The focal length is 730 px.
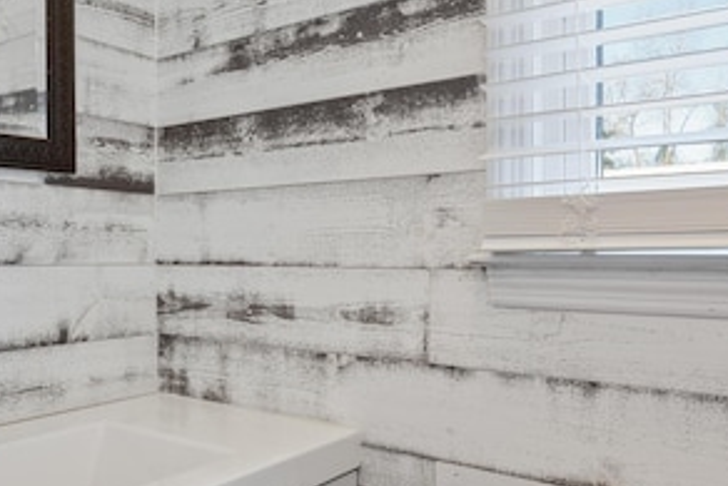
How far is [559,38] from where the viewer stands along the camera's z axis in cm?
111

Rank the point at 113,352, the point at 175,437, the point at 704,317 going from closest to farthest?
the point at 704,317 → the point at 175,437 → the point at 113,352

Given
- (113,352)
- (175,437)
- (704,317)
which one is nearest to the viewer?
(704,317)

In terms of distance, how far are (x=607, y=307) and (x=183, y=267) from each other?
87cm

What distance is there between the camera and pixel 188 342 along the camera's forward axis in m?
1.55

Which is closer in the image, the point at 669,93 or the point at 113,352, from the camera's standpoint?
the point at 669,93

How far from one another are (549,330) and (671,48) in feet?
1.41

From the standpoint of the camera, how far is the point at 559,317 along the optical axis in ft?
3.70

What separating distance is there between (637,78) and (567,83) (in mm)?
91

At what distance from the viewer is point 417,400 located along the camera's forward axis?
1252 millimetres

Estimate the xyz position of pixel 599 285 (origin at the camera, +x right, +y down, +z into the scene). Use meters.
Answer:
(0.33, 0.06, 1.08)

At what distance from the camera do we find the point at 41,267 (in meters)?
1.33

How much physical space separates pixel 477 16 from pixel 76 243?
2.78 feet

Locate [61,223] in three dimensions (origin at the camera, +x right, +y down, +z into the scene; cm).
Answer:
(-59, -4, 137)

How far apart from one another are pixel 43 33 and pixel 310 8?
50cm

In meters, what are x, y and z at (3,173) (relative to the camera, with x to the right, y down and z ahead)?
(-0.65, -0.13, 1.27)

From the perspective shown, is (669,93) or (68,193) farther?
(68,193)

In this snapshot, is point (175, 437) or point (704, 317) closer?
point (704, 317)

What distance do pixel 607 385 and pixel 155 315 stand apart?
944 millimetres

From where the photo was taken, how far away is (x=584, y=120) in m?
1.15

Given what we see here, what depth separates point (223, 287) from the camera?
4.91 ft

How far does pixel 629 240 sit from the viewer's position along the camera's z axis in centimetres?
104

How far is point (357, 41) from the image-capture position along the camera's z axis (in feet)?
4.31
